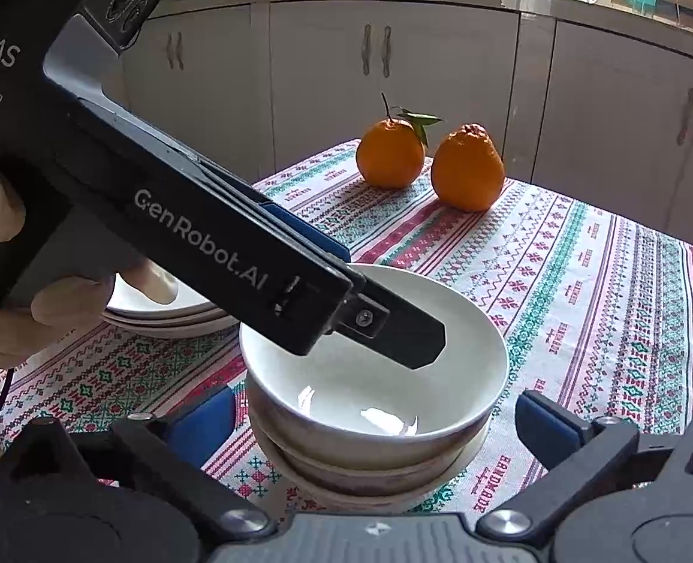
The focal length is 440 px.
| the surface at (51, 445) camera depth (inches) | 2.9 |
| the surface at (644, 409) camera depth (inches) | 9.6 |
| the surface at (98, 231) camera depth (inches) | 4.5 |
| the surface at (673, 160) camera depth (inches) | 31.9 |
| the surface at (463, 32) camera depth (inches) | 37.0 |
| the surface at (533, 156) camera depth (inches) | 39.9 |
